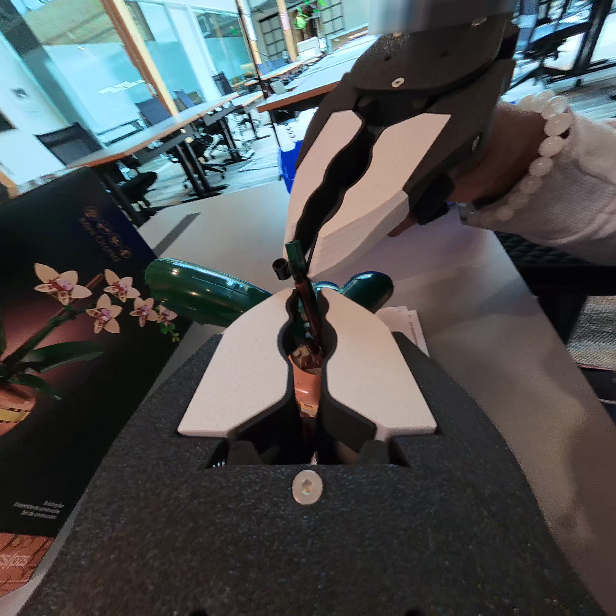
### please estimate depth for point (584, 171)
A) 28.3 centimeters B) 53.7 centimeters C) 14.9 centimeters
C)

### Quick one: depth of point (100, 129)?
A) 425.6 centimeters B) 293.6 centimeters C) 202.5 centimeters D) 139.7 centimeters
A)

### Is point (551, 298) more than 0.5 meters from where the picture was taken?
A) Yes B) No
B)

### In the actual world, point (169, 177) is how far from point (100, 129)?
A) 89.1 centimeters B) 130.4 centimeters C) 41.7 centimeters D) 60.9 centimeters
B)

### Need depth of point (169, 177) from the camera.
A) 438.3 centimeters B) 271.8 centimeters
A)

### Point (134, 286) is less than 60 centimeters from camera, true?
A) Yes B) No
A)

